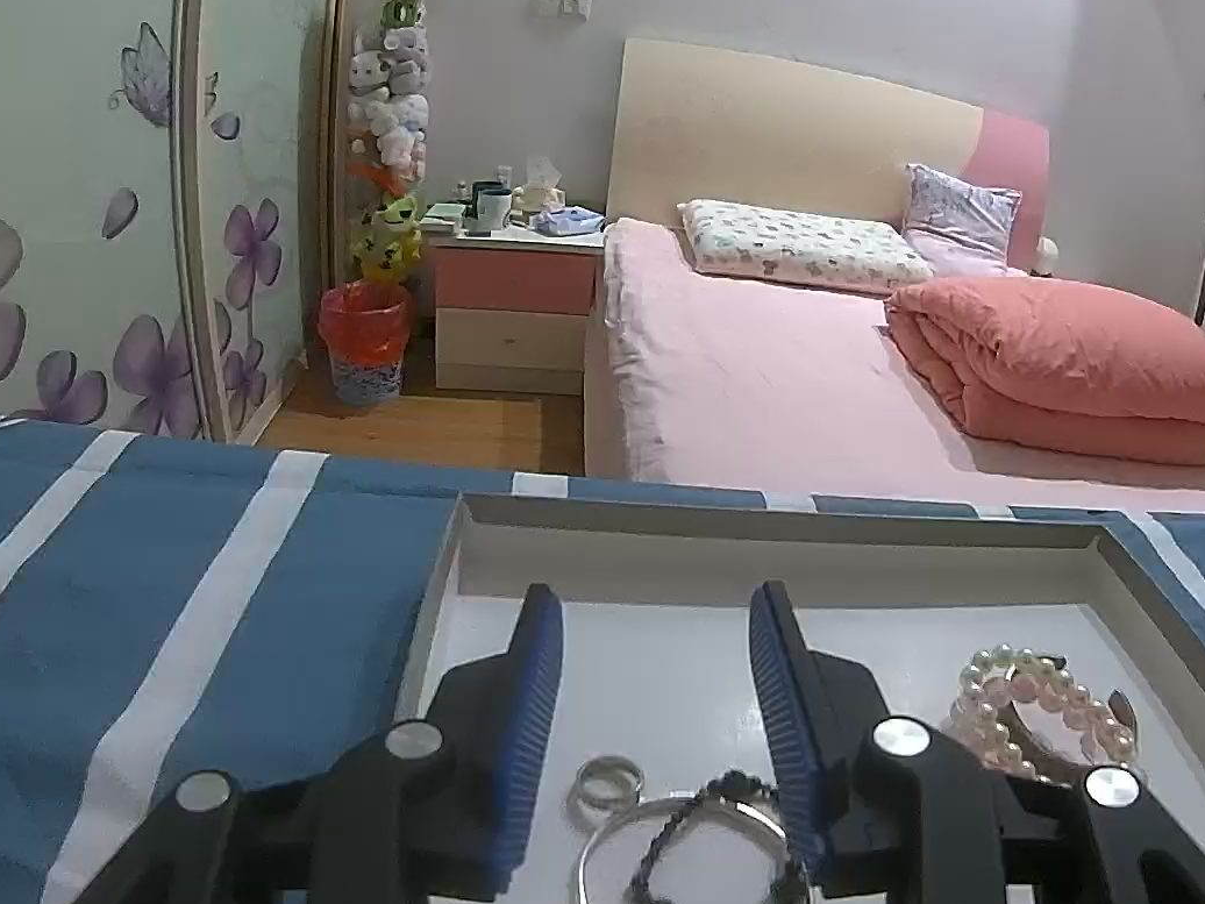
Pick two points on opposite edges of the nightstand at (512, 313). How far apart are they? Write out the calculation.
Real size ≈ 46.2 cm
Endpoints: (509, 391), (517, 227)
Size in the image = √((517 − 509)² + (391 − 227)²) = 164 px
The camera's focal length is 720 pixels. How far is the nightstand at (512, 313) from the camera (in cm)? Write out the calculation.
Depth = focal length × real size / size in the image = 720 × 46.2 / 164 = 202.8 cm
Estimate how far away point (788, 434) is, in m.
1.110
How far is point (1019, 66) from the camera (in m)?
1.988
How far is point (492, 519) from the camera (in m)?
0.288
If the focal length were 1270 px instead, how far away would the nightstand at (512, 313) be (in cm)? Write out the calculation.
Depth = focal length × real size / size in the image = 1270 × 46.2 / 164 = 357.8 cm
